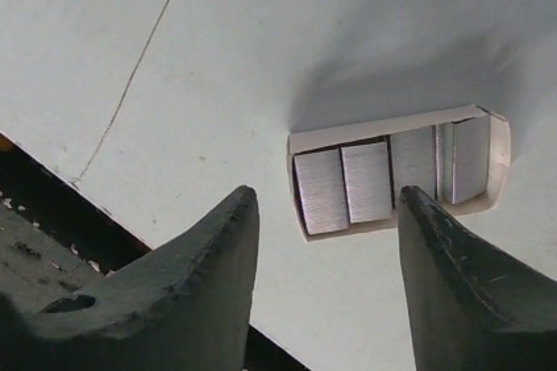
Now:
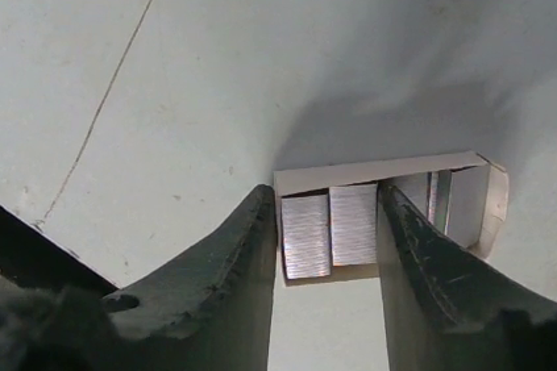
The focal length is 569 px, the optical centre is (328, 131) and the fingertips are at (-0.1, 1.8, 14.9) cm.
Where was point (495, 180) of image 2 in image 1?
[496, 130]
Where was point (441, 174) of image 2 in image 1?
[445, 127]
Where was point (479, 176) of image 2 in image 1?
[481, 127]
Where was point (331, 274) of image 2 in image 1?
[348, 228]
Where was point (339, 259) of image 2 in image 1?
[355, 217]
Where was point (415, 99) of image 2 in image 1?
[422, 61]
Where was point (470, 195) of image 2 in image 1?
[474, 146]
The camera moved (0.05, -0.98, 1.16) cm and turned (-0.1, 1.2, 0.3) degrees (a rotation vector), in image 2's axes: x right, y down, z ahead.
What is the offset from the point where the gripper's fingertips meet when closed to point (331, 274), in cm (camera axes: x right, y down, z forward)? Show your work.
In image 1: (348, 228)
Lens distortion: small
Corrected for the turn = (348, 228) rotated by (0.1, -1.2, -0.3) degrees = (337, 227)
Parallax in y = 227 − 274 = -47 px
Pixels from centre = 227 − 131 = 96 px
Depth = (focal length × move down − pixels from centre × move ahead) ÷ parallax = (569 × (-0.98) − 96 × 1.16) ÷ (-47) = (-557.62 − 111.36) ÷ (-47) = -668.98 ÷ (-47) = 14.2 cm
Right of the camera = (x − centre x) × depth ÷ focal length = (331 − 328) × 14.2 ÷ 569 = 0.1 cm
Down from the camera = (y − centre y) × depth ÷ focal length = (274 − 131) × 14.2 ÷ 569 = 3.6 cm
Offset = (right, down, depth) − fingertips = (0.1, 3.6, 14.2) − (-0.1, 1.8, 14.9) = (0.2, 1.8, -0.7) cm
Between the fingers? yes
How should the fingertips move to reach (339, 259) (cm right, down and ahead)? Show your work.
In image 1: (355, 217)
Lens distortion: small
Corrected for the turn = (355, 217) rotated by (0.1, -1.2, -0.3) degrees = (344, 216)
Parallax in y = 216 − 259 = -43 px
Pixels from centre = 216 − 131 = 85 px
Depth = (focal length × move down − pixels from centre × move ahead) ÷ parallax = (569 × (-0.98) − 85 × 1.16) ÷ (-43) = (-557.62 − 98.6) ÷ (-43) = -656.22 ÷ (-43) = 15.3 cm
Right of the camera = (x − centre x) × depth ÷ focal length = (339 − 328) × 15.3 ÷ 569 = 0.3 cm
Down from the camera = (y − centre y) × depth ÷ focal length = (259 − 131) × 15.3 ÷ 569 = 3.4 cm
Offset = (right, down, depth) − fingertips = (0.3, 3.4, 15.3) − (-0.1, 1.8, 14.9) = (0.4, 1.6, 0.4) cm
Between the fingers? maybe
